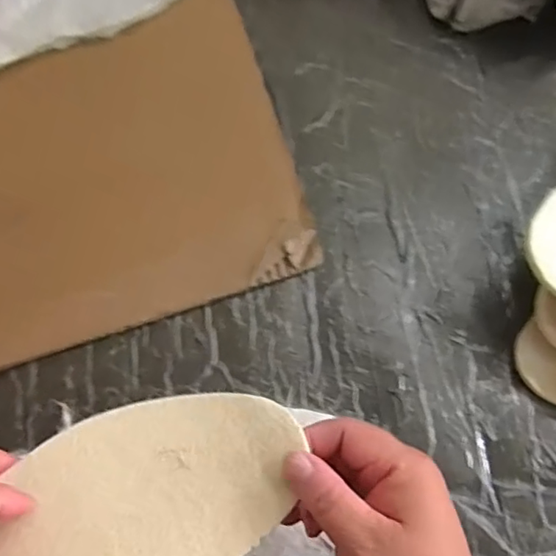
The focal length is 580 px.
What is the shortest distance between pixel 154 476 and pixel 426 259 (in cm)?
25.2

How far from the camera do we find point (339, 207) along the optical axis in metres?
0.450

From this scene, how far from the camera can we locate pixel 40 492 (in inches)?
11.00

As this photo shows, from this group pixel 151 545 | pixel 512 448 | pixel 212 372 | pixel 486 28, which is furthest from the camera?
pixel 486 28

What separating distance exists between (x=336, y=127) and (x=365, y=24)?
9.9cm

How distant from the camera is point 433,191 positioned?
0.447 meters

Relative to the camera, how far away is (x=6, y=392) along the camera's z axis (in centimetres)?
41.5

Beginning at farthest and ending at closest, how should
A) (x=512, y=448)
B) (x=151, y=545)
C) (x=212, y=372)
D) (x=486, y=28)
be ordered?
(x=486, y=28), (x=212, y=372), (x=512, y=448), (x=151, y=545)

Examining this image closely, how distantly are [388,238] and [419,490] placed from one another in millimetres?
222

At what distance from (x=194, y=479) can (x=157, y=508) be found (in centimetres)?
2.2

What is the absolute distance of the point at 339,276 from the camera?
0.428 m

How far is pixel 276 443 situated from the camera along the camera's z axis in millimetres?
275

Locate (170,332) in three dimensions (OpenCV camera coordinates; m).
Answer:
(-0.077, 0.042, 0.422)

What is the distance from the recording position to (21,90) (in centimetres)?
49.8

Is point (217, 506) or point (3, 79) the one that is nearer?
point (217, 506)

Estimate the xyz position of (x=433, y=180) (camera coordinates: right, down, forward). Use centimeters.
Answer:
(11.9, -7.1, 45.1)

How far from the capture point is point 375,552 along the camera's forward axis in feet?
0.776

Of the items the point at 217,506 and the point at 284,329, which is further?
the point at 284,329

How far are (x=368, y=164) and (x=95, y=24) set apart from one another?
0.247 m

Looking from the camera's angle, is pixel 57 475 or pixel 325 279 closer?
pixel 57 475

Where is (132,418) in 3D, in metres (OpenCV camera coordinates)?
(-0.074, 0.073, 0.292)

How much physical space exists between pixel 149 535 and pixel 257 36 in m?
0.408

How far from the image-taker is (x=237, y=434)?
28.1 centimetres
